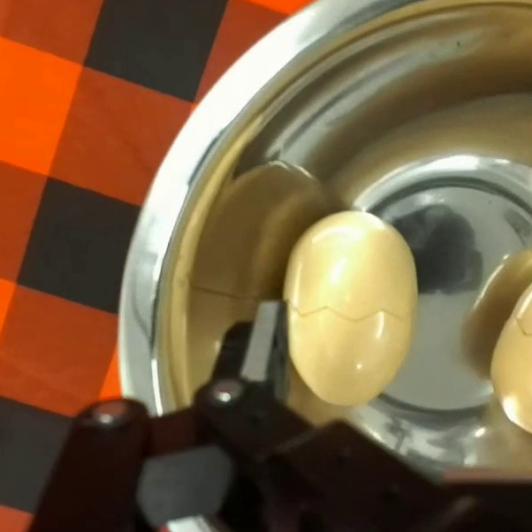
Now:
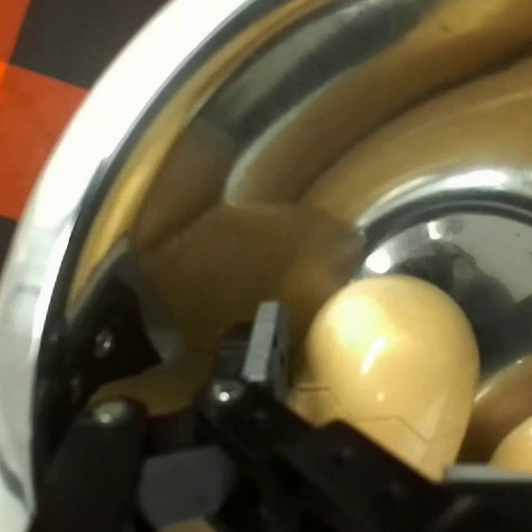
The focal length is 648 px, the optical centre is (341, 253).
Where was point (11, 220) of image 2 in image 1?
[90, 190]
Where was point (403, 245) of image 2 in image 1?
[394, 212]
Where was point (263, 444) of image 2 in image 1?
on the gripper
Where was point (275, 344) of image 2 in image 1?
on the gripper
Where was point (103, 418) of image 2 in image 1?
on the gripper
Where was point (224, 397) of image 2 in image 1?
on the gripper
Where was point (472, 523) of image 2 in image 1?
on the gripper
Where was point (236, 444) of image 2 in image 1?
on the gripper
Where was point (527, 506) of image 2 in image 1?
on the gripper
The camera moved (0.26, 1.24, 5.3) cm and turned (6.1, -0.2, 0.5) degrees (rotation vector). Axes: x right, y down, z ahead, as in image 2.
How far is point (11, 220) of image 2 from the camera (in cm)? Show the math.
In image 1: (90, 190)
Lens distortion: small
Corrected for the turn = (90, 190) rotated by (-6.1, 0.2, -0.5) degrees = (93, 261)
Disparity in x = 93 - 11 = 82 px
Pixels from centre = 93 - 341 = -248 px
Depth = (focal length · move right - pixels from centre · move ahead) / disparity = (648 · 0.26 - (-248) · 5.3) / 82 = (168.48 - (-1314.4)) / 82 = 1482.88 / 82 = 18.1 cm
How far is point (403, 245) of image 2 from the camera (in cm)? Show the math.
In image 1: (394, 212)
Lens distortion: small
Corrected for the turn = (394, 212) rotated by (-6.1, 0.2, -0.5) degrees = (396, 281)
Disparity in y = 281 - 245 = 36 px
Pixels from centre = 281 - 253 = 28 px
Depth = (focal length · move down - pixels from centre · move ahead) / disparity = (648 · 1.24 - 28 · 5.3) / 36 = (803.52 - 148.4) / 36 = 655.12 / 36 = 18.2 cm
